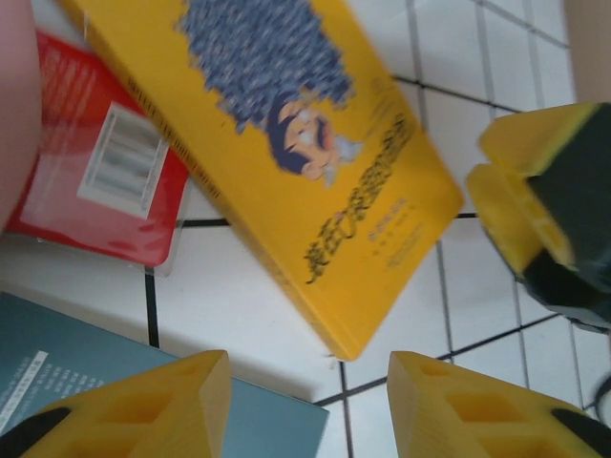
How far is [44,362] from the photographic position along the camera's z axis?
0.13m

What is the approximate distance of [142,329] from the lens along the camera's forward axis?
0.16 metres

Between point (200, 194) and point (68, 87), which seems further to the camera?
point (200, 194)

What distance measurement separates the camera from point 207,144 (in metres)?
0.16

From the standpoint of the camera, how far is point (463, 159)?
30.3 centimetres

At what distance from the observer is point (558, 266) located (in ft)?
0.65

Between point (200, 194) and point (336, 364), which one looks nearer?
point (200, 194)

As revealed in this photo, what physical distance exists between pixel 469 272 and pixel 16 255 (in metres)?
0.28

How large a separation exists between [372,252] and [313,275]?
0.04 metres

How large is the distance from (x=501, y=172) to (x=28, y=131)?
17.7cm

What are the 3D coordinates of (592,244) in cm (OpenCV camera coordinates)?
(9.4, 0.4, 12.2)

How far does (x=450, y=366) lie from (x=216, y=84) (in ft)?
0.48

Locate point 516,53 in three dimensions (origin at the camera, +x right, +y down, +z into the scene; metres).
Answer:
(0.215, -0.179, 0.376)

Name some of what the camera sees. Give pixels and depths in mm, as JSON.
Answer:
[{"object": "red book", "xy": [105, 181], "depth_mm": 146}]

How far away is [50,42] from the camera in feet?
0.46

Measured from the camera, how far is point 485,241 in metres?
0.31

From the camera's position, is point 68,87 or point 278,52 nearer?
point 68,87

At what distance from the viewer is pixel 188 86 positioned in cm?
16.1
